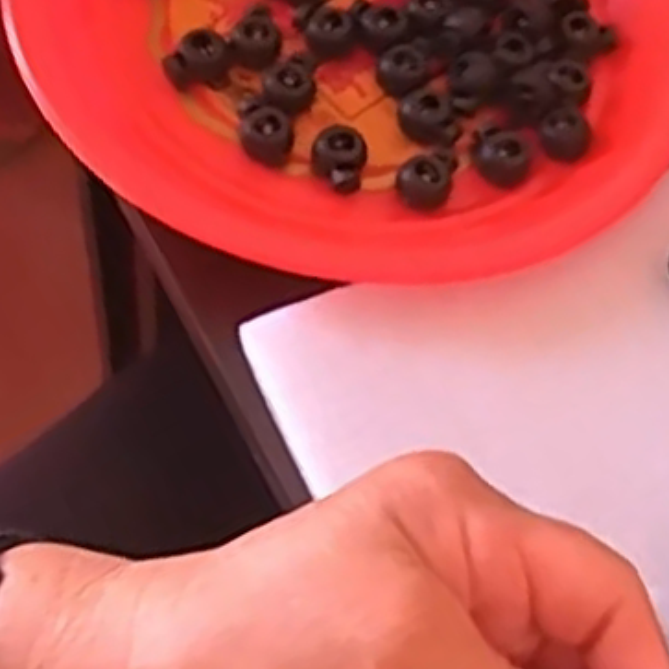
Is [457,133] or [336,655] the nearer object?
[336,655]

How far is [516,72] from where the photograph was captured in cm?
40.1

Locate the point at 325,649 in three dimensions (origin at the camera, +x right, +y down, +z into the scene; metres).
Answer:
(-0.002, 0.063, 0.244)

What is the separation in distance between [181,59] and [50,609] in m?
0.20

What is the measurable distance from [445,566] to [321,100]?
19.7 centimetres

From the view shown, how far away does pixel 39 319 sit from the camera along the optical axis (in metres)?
1.16

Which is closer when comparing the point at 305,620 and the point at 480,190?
the point at 305,620

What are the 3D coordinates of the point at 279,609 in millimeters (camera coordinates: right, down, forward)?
(-11, 57, 251)

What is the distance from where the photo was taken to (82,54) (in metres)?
0.39

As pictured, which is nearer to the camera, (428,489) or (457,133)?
(428,489)

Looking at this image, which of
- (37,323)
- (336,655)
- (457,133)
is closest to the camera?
(336,655)

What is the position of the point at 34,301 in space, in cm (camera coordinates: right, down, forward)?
(-28.7, -3.2, 115.5)

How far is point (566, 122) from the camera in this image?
0.40m

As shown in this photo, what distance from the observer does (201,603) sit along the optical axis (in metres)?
0.26

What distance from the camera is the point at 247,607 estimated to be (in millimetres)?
253

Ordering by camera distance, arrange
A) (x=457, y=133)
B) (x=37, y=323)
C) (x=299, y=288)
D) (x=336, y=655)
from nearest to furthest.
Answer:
(x=336, y=655) → (x=299, y=288) → (x=457, y=133) → (x=37, y=323)

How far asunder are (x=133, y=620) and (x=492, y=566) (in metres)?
0.08

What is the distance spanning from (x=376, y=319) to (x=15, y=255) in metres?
0.86

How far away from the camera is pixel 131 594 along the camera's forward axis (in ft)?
0.88

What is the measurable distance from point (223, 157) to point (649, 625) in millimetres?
201

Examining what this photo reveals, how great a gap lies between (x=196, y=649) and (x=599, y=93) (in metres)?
0.26

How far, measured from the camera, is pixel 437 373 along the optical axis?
1.158 ft

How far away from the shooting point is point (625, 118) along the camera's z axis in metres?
0.40
